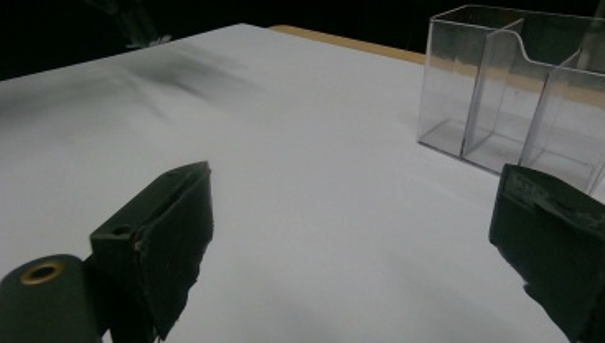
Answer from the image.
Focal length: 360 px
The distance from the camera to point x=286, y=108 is thirty-eight centimetres.
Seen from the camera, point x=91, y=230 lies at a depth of twenty-four centimetres.
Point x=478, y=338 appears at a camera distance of sixteen centimetres.
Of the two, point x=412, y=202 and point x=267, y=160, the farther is point x=267, y=160.
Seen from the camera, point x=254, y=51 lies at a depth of fifty-five centimetres.
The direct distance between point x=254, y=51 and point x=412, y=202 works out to thirty-nine centimetres.
